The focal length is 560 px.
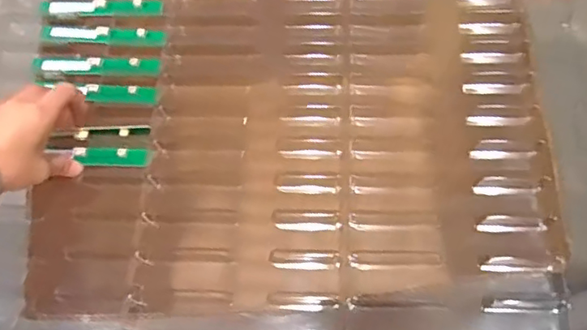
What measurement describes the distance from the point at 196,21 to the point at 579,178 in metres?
0.431

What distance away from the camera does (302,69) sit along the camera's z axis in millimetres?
608

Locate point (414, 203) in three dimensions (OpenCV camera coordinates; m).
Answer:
(0.119, 0.038, 0.542)

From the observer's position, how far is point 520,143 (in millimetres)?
538

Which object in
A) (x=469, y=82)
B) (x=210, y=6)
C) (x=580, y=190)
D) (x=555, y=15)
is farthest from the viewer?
(x=555, y=15)

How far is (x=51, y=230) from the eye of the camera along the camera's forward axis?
570mm

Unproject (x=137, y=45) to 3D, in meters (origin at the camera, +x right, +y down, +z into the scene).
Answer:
(-0.171, -0.131, 0.617)

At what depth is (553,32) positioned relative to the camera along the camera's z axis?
1.207 m

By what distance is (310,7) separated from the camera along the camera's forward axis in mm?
627

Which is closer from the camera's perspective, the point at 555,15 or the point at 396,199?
the point at 396,199

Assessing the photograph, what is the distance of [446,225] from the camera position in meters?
0.529

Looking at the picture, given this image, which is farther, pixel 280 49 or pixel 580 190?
pixel 280 49

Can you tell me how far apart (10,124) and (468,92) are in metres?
0.434

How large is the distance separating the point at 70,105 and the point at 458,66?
1.298 feet

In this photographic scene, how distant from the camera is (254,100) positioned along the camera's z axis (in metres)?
0.603

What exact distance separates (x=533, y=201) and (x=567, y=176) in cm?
4.7

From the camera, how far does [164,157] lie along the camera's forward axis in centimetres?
57.7

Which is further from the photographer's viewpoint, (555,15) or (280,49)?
(555,15)

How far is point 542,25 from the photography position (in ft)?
3.906

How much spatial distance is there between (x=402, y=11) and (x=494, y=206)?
0.236m

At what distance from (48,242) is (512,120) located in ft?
1.576

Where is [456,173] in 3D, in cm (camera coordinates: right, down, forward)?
(16.1, 0.8, 54.3)

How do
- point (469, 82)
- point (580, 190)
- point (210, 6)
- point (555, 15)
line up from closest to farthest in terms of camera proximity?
point (580, 190), point (469, 82), point (210, 6), point (555, 15)
